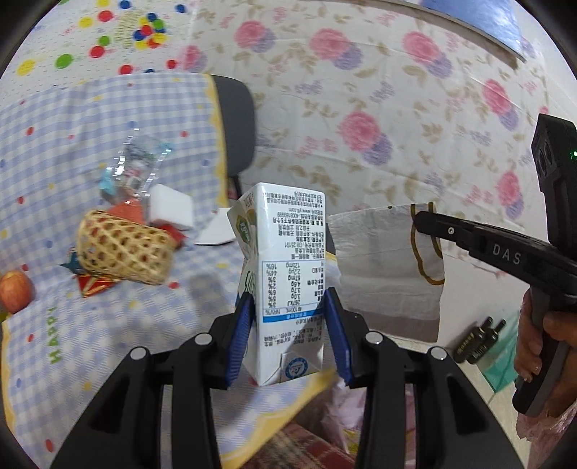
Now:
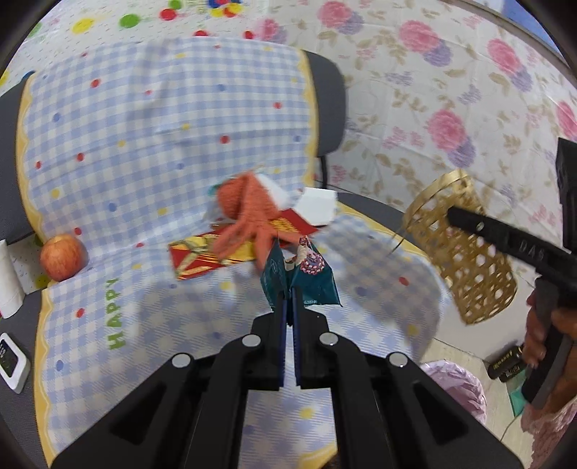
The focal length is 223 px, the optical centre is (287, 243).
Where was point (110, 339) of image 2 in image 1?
[51, 356]
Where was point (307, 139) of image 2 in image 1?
[216, 162]
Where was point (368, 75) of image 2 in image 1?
[279, 90]
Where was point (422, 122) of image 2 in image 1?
[334, 127]
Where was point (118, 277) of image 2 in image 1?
[56, 305]
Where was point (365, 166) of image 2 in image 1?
[282, 179]
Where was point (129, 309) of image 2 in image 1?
[63, 330]
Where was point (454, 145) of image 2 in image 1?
[368, 144]
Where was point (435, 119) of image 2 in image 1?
[347, 123]
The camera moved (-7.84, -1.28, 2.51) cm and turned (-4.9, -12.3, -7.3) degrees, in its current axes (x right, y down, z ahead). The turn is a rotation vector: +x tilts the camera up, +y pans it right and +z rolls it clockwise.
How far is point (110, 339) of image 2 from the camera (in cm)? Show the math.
Match in image 1: (51, 356)
Lens distortion: too large to triangulate
Depth ≈ 15.7 cm
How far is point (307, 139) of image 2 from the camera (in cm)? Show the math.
Match in image 1: (216, 162)
Lens distortion: too large to triangulate
Depth ≈ 44.4 cm
